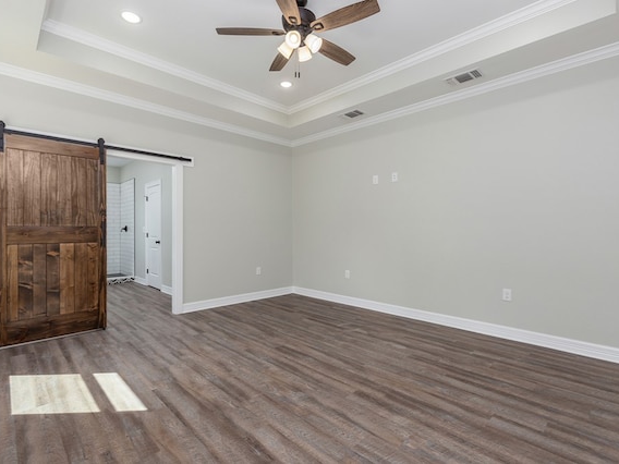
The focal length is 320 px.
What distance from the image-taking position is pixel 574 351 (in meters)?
3.10

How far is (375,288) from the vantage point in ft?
15.6

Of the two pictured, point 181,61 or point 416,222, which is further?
point 416,222

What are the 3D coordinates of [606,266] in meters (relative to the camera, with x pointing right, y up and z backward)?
(2.77, -0.32, -2.98)

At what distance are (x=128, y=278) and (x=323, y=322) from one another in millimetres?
5398

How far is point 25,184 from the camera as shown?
3.33 metres

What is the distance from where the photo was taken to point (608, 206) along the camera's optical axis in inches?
117

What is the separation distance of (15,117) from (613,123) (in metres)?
5.87

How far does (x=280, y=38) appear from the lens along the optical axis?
3.20 metres

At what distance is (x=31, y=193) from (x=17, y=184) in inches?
5.2

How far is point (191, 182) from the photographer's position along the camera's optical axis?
467 centimetres

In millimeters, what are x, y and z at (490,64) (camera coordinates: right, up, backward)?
(1818, 1677, -3200)

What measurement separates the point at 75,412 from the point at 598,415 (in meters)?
3.44

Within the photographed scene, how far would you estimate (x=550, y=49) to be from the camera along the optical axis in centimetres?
294

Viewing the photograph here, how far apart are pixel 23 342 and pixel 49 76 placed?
2831 mm

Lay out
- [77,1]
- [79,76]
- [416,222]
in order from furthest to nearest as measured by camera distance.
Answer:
[416,222] > [79,76] > [77,1]

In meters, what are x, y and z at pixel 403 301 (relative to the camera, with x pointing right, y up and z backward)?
(1.31, -0.96, -4.42)

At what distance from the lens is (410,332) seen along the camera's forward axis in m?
3.73

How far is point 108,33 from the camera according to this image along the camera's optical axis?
3.09 m

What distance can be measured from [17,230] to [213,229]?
2235mm

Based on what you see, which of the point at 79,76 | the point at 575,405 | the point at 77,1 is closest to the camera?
the point at 575,405

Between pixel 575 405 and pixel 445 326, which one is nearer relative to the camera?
pixel 575 405

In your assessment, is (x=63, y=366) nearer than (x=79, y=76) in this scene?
Yes
